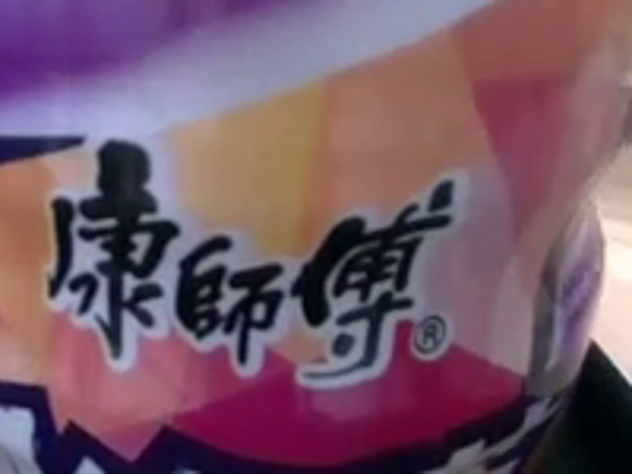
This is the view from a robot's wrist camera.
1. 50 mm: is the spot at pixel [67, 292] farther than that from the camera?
Yep
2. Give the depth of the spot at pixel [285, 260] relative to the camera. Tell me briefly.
That's 66 mm.
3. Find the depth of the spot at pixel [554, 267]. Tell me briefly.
About 76 mm.
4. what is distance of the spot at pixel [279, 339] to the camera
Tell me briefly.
About 69 mm from the camera.
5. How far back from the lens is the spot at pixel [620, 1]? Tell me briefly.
About 66 mm.
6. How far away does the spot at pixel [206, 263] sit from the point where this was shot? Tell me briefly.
Around 65 mm.
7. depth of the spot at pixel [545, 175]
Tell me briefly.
70 mm or so.
